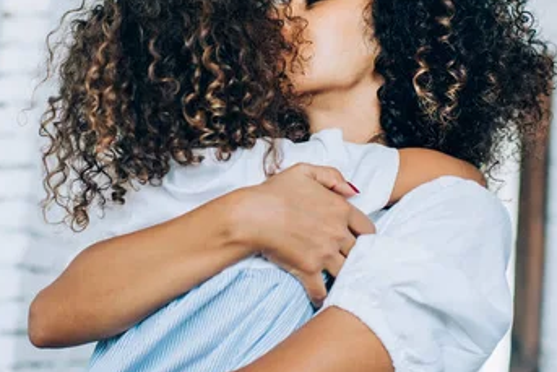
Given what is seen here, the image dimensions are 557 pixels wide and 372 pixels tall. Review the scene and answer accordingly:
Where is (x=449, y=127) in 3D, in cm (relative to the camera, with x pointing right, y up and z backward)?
(26, 9, -144)

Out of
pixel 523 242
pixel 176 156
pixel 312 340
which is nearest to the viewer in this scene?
pixel 312 340

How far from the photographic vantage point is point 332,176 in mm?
1157

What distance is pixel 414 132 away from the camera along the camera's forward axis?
1.44 metres

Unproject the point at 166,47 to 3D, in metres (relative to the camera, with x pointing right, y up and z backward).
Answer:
(-0.15, 0.18, -1.22)

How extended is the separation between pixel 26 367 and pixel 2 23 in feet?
3.40

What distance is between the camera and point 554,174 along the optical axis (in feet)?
16.8

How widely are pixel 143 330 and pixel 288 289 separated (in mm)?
175

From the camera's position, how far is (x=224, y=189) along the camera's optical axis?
1209mm

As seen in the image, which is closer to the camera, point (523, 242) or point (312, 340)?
point (312, 340)

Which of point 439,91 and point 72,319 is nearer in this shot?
point 72,319

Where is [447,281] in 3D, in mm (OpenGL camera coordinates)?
(184, -104, -1043)

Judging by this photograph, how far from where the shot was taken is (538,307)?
4956 mm

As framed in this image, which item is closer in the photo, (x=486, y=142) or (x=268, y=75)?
(x=268, y=75)

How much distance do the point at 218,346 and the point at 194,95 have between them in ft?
1.07

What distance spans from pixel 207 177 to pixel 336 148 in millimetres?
179

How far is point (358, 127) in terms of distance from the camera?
4.80ft

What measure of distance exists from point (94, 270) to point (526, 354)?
4150mm

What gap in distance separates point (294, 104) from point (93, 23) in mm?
329

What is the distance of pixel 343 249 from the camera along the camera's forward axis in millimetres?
1114

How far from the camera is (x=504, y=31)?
1474mm

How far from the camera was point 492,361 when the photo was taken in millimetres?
4955

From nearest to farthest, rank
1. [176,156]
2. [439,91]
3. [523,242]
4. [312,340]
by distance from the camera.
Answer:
[312,340], [176,156], [439,91], [523,242]
